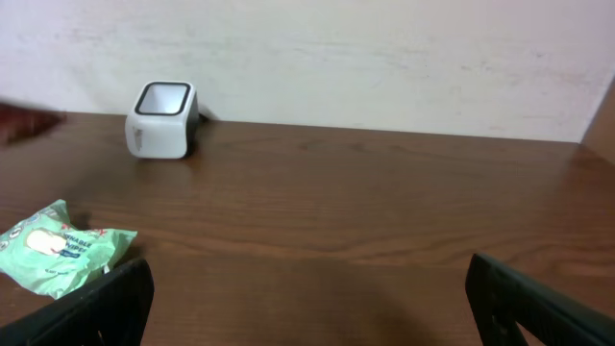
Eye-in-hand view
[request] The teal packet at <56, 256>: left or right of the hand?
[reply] Left.
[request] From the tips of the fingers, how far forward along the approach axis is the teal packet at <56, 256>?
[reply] 131mm.
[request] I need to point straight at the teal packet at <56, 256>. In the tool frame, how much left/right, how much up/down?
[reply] Left by 207mm, down by 99mm.
